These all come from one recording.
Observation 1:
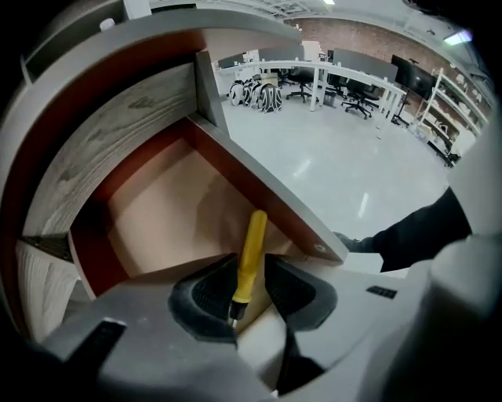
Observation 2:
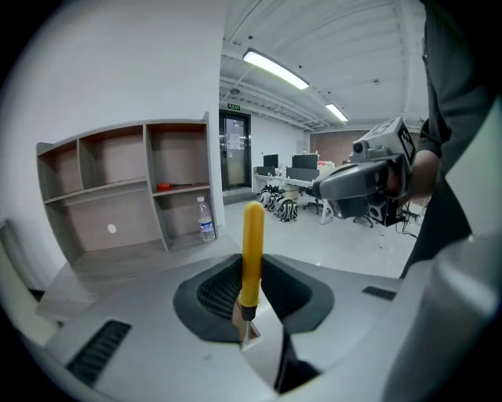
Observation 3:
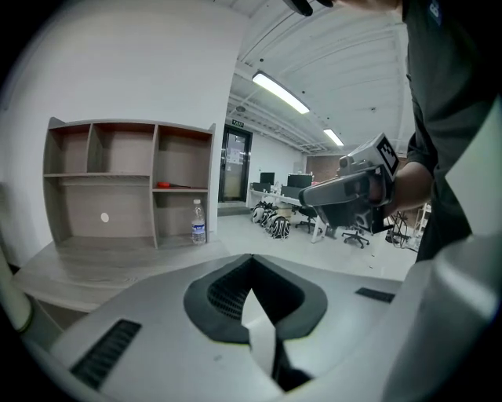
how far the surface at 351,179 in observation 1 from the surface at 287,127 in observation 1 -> ~1.0 meters
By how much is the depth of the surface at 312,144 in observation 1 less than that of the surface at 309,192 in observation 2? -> 1.7 meters
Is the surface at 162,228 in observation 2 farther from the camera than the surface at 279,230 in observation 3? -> no
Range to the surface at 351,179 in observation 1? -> ~0.9 meters
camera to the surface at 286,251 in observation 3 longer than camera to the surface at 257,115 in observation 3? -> no
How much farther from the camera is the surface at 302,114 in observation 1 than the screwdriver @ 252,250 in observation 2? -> 1.5 meters
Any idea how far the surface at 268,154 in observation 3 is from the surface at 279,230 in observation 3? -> ~3.1 meters
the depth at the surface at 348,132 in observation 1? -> ~1.2 meters
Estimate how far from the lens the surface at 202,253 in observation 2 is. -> ~0.5 meters
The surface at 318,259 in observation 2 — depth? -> ~1.3 meters
